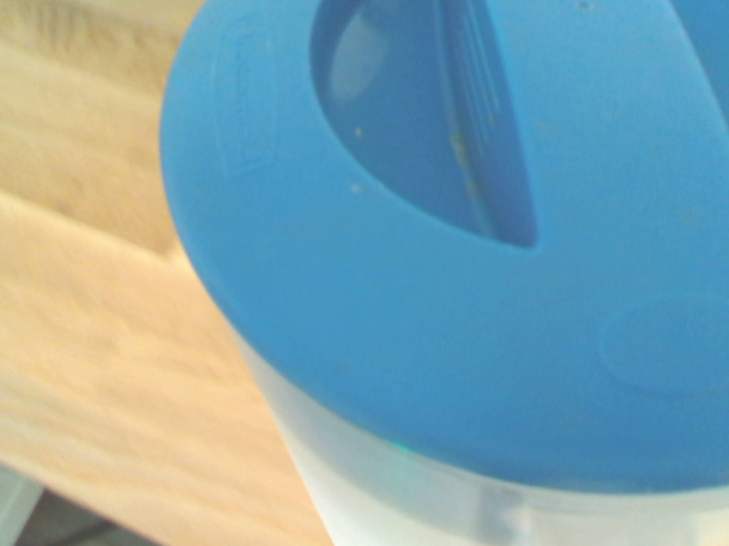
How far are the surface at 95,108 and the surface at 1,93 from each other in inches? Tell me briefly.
About 2.6 inches.
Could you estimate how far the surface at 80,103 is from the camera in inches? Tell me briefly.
18.7 inches or so.
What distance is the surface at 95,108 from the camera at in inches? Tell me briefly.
Depth: 18.6 inches.
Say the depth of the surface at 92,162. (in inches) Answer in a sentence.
Its depth is about 18.2 inches.
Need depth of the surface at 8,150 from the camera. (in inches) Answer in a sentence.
The depth is 18.4 inches.
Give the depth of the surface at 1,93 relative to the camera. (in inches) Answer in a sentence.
I'd say 18.9 inches.
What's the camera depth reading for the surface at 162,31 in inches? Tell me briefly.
19.2 inches or so.
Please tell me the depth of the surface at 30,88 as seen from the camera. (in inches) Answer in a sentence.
I'd estimate 18.9 inches.
